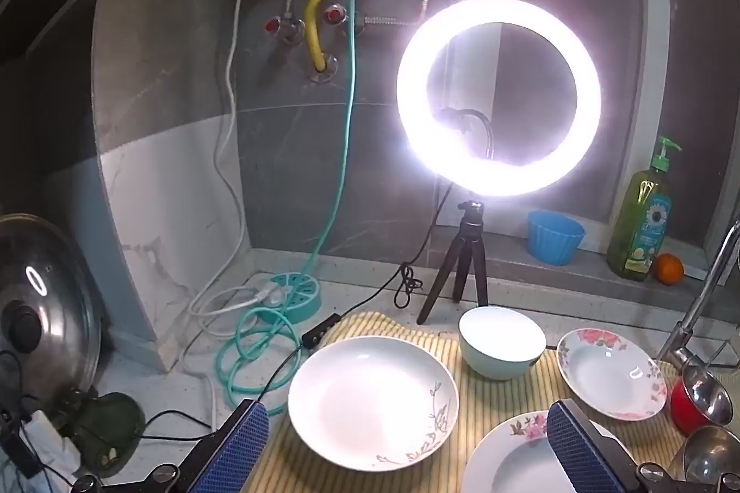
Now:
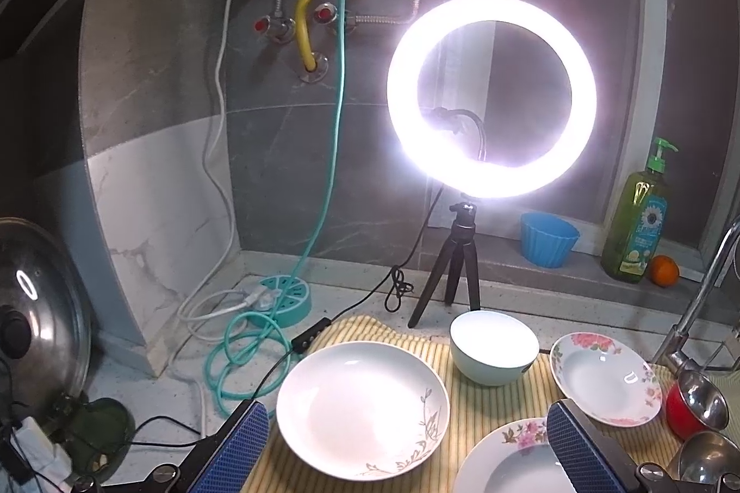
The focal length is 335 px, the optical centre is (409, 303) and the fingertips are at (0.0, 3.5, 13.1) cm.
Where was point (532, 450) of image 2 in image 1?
[539, 442]
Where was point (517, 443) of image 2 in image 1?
[525, 435]
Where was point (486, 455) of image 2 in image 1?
[494, 447]
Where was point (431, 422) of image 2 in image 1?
[441, 415]
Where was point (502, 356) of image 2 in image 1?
[509, 350]
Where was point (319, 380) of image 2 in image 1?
[329, 374]
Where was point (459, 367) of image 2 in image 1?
[468, 361]
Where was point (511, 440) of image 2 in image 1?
[519, 432]
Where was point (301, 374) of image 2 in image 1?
[312, 369]
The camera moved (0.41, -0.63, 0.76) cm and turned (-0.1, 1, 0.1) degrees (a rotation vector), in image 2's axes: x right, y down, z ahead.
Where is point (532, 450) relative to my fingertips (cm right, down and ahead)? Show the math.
In image 1: (539, 442)
Lens distortion: too large to triangulate
Estimated depth ~ 29.2 cm
Right of the camera ~ 12.1 cm
Down from the camera ~ 14.5 cm
From the fingertips = (right, down, depth) - fingertips = (12.1, 14.5, 29.2) - (0.0, 3.5, 13.1) = (12.1, 11.0, 16.1) cm
Between the fingers? no
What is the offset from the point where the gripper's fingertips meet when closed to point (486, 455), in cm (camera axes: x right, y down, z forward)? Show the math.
In image 1: (494, 447)
Lens distortion: too large to triangulate
Estimated depth ~ 28.1 cm
Right of the camera ~ 7.1 cm
Down from the camera ~ 14.1 cm
From the fingertips = (right, down, depth) - fingertips = (7.1, 14.1, 28.1) - (0.0, 3.5, 13.1) = (7.1, 10.6, 15.0) cm
Between the fingers? no
